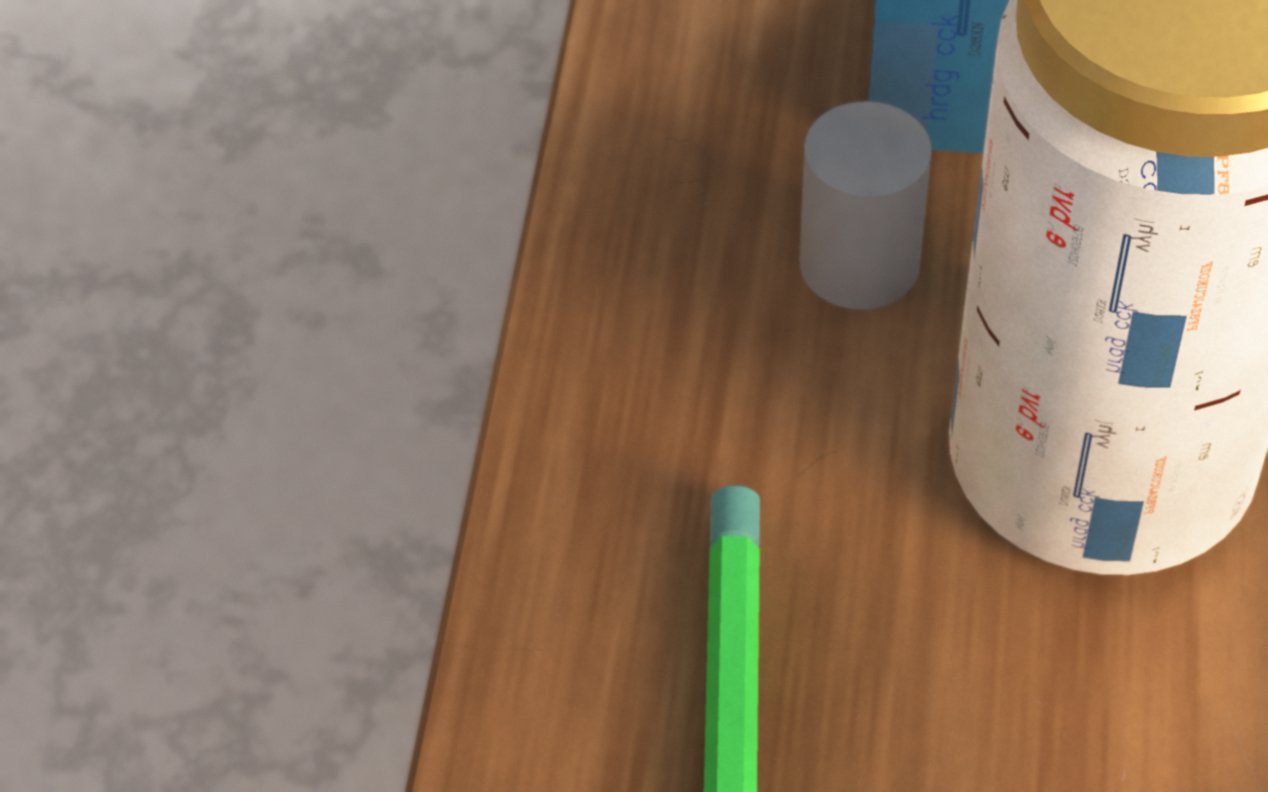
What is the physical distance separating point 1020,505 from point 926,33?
0.394 ft

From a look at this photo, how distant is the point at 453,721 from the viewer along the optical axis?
1.848 ft

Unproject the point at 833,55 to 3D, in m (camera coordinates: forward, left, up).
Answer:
(0.673, -0.050, 0.085)

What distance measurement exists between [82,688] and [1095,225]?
1217 millimetres

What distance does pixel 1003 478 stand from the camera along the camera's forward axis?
22.26 inches

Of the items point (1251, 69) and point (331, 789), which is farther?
point (331, 789)

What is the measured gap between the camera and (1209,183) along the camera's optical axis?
1.557 ft

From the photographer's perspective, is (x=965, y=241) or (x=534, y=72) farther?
(x=534, y=72)

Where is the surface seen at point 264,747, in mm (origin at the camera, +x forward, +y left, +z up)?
(1588, 217, -207)

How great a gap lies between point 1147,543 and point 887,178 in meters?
0.099

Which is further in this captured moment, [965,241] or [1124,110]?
[965,241]

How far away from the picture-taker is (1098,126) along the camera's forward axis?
0.474 m

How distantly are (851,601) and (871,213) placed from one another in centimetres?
8.7

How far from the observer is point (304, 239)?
1.819 m

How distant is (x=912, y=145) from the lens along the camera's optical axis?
0.602 meters

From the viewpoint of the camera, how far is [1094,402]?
0.528m

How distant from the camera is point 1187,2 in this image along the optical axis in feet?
1.558
